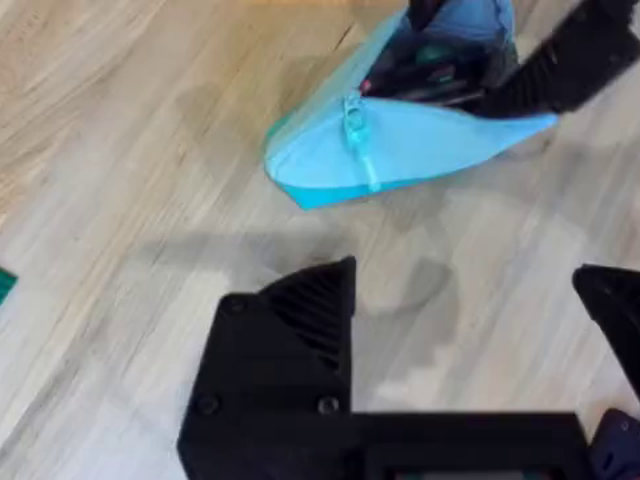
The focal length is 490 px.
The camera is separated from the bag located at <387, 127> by 34.6 centimetres.
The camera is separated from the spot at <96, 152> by 40.1 centimetres.
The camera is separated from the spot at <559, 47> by 24.9 centimetres.
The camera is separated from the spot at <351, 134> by 33.3 centimetres.
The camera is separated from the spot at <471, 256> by 42.5 centimetres.
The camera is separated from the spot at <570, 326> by 42.8 centimetres.
